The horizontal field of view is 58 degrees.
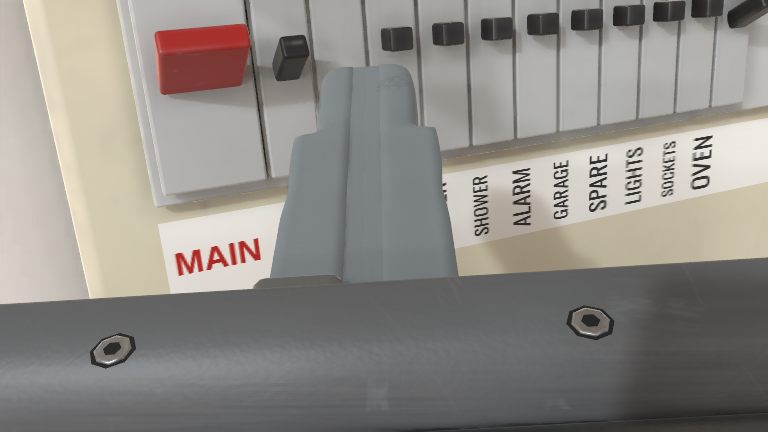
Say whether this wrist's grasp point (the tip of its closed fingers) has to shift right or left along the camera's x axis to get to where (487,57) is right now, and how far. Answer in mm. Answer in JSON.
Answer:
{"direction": "right", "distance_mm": 39}

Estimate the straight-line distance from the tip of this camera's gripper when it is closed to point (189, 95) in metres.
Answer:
0.069

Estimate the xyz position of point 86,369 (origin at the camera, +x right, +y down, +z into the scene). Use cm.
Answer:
(-3.1, 1.6, 7.2)

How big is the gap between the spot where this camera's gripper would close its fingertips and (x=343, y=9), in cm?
6.5

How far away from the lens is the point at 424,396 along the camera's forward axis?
0.216ft

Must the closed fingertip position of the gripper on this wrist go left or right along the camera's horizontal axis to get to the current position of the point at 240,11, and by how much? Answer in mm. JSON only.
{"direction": "left", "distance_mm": 39}

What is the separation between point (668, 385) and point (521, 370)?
14 mm

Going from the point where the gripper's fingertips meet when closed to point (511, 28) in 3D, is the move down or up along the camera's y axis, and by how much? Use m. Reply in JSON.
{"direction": "up", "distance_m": 0.036}

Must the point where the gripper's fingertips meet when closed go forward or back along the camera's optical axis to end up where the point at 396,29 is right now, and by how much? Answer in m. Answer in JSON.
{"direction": "forward", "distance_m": 0.052}

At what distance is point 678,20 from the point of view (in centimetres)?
25.1

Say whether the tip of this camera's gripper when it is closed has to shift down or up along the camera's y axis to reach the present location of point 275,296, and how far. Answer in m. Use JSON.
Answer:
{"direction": "down", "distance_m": 0.035}

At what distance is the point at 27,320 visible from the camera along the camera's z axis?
7.8 cm

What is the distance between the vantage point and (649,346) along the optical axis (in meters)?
0.069

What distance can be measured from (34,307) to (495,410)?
0.054 metres

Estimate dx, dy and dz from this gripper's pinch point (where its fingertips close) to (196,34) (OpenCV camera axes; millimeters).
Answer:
(-45, -21, 16)

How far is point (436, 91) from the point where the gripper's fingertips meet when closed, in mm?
75

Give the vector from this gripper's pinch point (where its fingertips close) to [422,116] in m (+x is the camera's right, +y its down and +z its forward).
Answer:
(0.016, -0.008, 0.073)

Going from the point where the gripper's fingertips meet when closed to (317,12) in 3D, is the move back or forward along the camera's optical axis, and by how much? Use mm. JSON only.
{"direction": "forward", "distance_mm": 49}

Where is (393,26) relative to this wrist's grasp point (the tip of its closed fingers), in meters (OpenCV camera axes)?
(0.006, -0.035, 0.059)

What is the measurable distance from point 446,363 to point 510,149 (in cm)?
20.2
